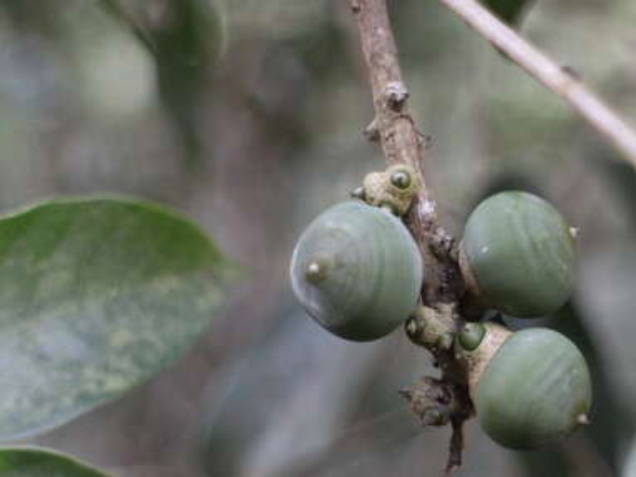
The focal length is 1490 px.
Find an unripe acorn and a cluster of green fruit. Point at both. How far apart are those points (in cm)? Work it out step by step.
Unripe acorn: at (357, 271), depth ≈ 19.0 cm
Cluster of green fruit: at (497, 276), depth ≈ 20.2 cm
Difference across the image ≈ 1.8 cm
Depth difference = 20.2 − 19.0 = 1.2 cm
Total distance = √(difference across the image² + depth difference²) = √(1.8² + 1.2²) = 2.2 cm
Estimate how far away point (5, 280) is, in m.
0.22
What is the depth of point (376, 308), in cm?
19.1
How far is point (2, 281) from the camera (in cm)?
21.6
